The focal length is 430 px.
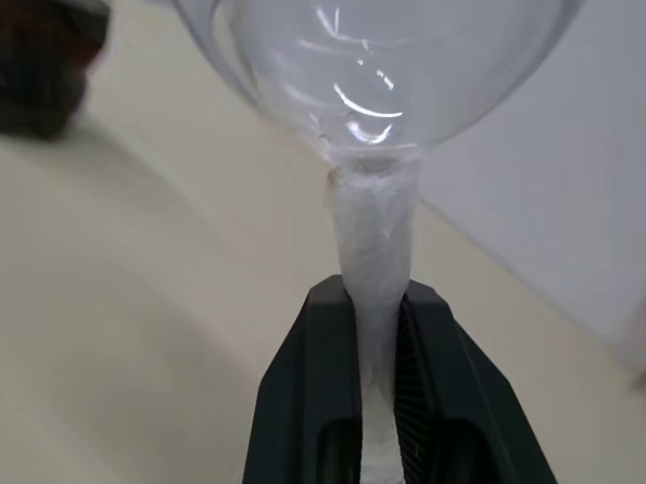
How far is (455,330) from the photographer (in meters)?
0.07

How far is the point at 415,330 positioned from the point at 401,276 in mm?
11

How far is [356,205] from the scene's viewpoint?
0.253 feet

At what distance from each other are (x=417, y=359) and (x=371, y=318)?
0.042ft

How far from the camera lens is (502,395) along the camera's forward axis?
0.06 metres

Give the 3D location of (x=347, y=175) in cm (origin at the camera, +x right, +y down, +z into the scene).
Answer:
(0.5, -1.2, 8.0)

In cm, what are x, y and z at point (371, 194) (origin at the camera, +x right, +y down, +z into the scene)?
(0.9, -0.8, 7.7)

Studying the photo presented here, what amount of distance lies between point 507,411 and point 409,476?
20 mm

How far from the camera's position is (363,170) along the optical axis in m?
0.08

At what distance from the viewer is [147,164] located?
34.6cm

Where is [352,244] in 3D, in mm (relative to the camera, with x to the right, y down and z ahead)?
(5, 1, 78)

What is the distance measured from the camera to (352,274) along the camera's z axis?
7.8 cm

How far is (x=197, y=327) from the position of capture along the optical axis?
0.756 ft

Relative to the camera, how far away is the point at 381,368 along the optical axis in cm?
7.9

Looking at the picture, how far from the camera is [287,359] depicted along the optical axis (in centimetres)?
6.7

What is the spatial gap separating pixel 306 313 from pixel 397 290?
1.7cm
